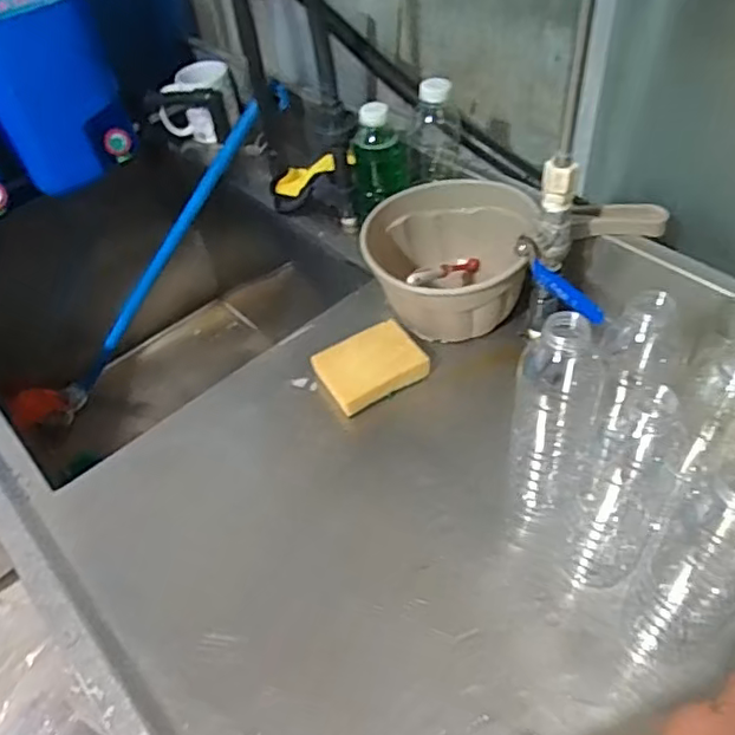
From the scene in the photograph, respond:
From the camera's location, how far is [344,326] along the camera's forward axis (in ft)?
2.449

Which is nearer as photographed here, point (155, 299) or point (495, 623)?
point (495, 623)

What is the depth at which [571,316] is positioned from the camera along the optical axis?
441mm

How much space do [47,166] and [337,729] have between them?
2.811 feet

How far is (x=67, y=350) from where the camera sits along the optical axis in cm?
125.6

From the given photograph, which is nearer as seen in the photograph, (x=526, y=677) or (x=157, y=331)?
(x=526, y=677)

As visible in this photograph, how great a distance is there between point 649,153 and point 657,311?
1.018ft

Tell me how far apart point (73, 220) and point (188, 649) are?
917 millimetres

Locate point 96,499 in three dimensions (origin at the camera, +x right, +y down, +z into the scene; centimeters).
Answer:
(-25.9, 12.6, 63.3)

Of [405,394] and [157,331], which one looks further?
[157,331]

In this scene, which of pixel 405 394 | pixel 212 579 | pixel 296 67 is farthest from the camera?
pixel 296 67

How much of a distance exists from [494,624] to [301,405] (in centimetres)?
28.4

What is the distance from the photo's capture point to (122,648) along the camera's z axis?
538mm

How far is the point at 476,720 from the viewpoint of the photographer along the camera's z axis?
0.478 m

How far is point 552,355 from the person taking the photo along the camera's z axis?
1.486 ft

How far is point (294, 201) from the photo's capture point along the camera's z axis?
916 mm

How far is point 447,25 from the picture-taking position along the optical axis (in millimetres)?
854

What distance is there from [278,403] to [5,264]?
69.4 centimetres

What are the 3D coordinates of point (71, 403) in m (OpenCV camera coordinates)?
(-0.533, 0.065, 1.196)

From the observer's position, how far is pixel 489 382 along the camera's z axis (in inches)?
26.19

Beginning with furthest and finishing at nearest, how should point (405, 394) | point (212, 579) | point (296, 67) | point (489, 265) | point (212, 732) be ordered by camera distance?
point (296, 67), point (489, 265), point (405, 394), point (212, 579), point (212, 732)

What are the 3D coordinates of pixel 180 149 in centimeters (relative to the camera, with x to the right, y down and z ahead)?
(-31.0, -36.1, 109.9)

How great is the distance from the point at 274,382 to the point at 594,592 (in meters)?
0.371
